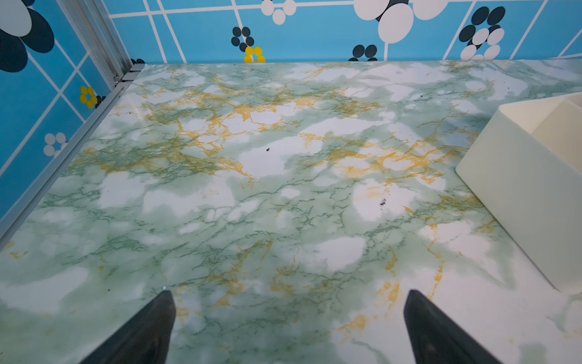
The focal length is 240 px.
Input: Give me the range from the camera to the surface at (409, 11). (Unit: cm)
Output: It's about 36.2 cm away.
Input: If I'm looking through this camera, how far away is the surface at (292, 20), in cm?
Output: Around 36.9 cm.
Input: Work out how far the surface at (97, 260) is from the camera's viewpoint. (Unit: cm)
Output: The camera is 18.8 cm from the surface at (97, 260).
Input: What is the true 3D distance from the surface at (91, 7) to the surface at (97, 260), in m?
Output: Somewhere around 0.359 m.
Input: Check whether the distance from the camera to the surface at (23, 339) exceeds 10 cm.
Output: yep
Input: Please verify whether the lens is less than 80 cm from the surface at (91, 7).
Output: yep
